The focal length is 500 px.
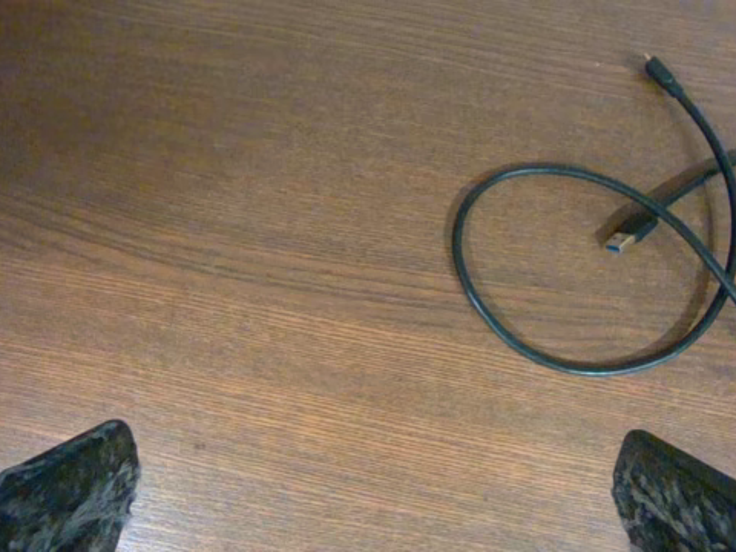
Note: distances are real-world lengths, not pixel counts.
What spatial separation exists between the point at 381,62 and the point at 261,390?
0.223 meters

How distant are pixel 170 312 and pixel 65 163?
0.125 metres

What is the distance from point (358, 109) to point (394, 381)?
0.174 m

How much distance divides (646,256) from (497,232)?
0.090m

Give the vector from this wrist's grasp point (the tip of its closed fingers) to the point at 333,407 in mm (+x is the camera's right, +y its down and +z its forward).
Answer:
(-22, 40, 187)

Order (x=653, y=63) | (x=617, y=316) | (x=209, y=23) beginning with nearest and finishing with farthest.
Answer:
(x=617, y=316), (x=653, y=63), (x=209, y=23)

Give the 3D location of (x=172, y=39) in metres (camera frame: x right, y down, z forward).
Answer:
(-0.133, -0.162, 0.343)

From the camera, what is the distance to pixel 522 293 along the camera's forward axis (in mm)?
291

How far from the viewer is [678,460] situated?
0.077 meters

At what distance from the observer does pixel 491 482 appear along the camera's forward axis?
26.9 cm

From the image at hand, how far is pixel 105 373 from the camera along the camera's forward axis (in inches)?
11.56

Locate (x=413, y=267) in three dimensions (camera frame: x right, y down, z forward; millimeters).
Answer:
(27, -5, 298)

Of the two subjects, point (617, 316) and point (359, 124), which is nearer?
point (617, 316)

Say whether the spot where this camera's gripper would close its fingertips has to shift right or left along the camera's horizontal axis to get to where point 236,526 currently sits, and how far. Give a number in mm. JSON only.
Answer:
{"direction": "left", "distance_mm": 73}

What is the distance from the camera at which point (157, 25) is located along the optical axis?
1.136ft

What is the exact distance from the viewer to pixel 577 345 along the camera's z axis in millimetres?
282

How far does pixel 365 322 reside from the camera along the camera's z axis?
0.292 meters

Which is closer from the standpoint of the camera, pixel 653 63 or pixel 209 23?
pixel 653 63

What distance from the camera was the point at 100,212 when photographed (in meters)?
0.317

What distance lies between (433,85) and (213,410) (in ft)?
0.798

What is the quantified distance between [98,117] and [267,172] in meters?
0.121

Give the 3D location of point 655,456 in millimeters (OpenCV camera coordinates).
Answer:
(49, 31, 82)

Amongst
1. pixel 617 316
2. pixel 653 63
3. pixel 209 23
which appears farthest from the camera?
pixel 209 23

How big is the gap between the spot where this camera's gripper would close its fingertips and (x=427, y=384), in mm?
192

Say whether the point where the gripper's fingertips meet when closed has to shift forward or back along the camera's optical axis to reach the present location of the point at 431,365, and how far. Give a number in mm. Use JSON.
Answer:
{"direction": "forward", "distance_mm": 189}

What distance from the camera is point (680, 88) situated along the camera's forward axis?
0.308 m
